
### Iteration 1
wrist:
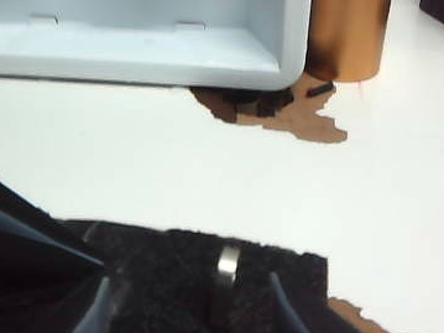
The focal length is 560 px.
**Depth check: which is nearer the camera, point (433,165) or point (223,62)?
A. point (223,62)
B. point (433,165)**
B.

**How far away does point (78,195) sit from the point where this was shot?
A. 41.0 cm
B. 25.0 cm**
B.

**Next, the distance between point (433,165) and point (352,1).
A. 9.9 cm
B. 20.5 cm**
A.


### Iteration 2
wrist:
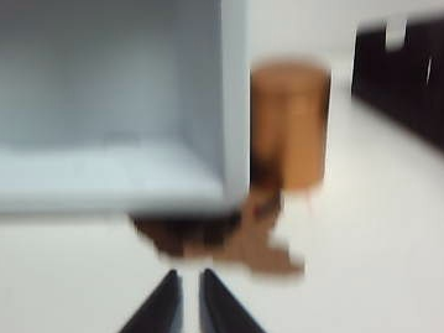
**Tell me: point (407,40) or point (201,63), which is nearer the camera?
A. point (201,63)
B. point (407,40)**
A.

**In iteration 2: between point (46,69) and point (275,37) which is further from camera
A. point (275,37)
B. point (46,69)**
A.


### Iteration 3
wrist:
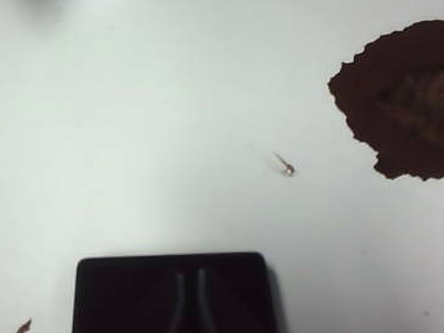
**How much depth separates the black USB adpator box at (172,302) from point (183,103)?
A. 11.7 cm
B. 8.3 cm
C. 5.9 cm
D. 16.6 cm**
A.

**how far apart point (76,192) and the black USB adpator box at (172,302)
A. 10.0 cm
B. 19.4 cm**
A.

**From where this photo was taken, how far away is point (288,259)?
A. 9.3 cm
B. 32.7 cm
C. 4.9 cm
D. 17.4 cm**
D.


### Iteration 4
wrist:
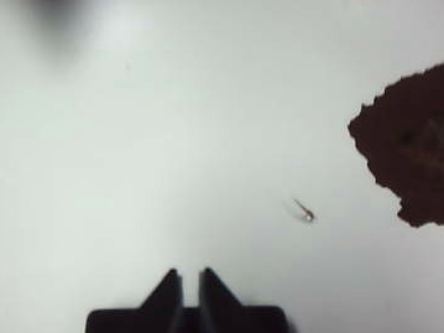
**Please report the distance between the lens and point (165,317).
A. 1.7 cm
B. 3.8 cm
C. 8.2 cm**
C.

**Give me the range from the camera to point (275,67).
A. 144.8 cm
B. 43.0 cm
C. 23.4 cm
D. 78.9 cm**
C.

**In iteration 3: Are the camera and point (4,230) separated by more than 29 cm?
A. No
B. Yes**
A.

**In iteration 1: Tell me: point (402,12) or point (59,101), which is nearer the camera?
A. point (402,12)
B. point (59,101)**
B.

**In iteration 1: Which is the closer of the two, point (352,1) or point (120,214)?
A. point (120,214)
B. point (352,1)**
A.

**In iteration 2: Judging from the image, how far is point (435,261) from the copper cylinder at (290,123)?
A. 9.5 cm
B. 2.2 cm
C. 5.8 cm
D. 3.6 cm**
A.

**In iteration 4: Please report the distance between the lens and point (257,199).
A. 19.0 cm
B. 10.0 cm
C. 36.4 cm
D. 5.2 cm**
A.

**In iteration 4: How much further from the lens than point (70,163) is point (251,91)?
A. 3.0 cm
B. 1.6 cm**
A.

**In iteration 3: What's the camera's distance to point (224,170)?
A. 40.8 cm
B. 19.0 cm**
B.

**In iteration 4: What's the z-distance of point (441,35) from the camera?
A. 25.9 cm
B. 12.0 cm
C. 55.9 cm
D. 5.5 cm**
A.

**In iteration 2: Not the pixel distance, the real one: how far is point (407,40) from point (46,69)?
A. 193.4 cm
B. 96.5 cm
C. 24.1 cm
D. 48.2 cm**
C.

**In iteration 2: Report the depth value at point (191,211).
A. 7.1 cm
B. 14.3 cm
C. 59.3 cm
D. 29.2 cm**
D.

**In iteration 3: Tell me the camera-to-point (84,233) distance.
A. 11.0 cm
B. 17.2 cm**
B.

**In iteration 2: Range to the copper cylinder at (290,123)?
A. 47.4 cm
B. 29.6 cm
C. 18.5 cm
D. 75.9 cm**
B.

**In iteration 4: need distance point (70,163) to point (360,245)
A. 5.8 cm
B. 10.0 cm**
B.

